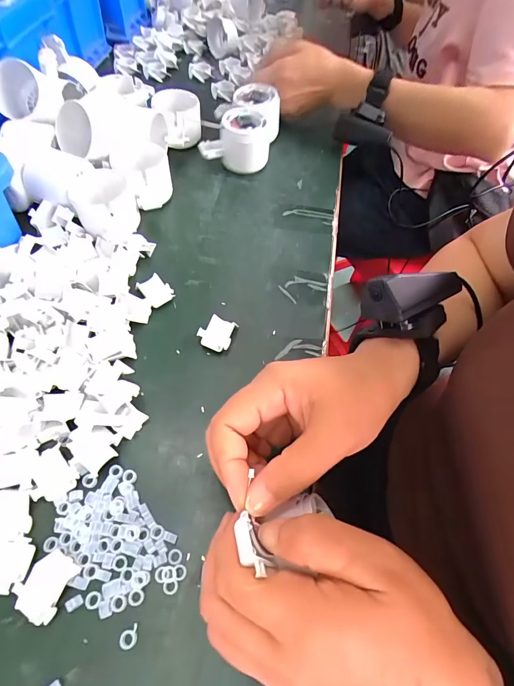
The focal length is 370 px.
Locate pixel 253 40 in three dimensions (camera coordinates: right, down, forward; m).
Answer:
(-0.005, -0.495, 0.602)

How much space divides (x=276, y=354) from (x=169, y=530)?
0.159 metres

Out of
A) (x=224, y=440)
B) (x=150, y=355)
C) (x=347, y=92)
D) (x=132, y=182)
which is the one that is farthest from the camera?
(x=347, y=92)

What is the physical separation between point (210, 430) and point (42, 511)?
134 mm

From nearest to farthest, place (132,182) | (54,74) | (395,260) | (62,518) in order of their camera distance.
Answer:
(62,518)
(132,182)
(54,74)
(395,260)

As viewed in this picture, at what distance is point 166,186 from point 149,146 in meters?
0.051

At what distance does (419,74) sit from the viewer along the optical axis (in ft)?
2.063

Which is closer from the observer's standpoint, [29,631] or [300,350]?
[29,631]

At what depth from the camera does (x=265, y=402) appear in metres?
0.204

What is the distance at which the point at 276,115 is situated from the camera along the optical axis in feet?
1.518

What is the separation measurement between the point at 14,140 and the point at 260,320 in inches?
12.13

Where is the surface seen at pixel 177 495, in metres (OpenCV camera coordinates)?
(-0.056, 0.107, 0.257)

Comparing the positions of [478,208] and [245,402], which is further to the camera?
[478,208]

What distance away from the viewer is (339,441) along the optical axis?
192 millimetres

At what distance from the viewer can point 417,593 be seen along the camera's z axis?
0.164 m

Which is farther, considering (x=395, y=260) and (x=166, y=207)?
(x=395, y=260)

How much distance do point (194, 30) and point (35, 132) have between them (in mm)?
391

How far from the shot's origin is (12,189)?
365mm

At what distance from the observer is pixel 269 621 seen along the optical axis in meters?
0.158

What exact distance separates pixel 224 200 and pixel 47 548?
363mm

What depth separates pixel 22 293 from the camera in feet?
1.020

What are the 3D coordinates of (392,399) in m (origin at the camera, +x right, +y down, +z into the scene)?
(0.084, 0.035, 0.228)

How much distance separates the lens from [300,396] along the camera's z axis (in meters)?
0.204
